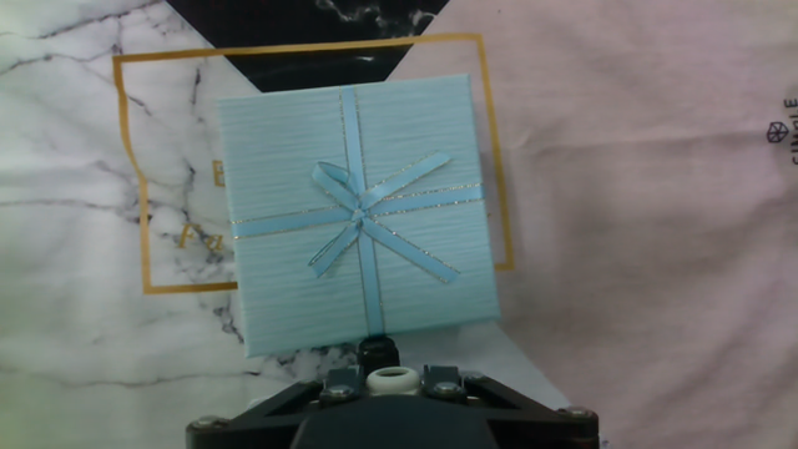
The true width of the light-blue ribboned gift box near (353, 175) is 149 millimeters.
The light-blue ribboned gift box near (353, 175) appears at a camera distance of 333 millimeters.
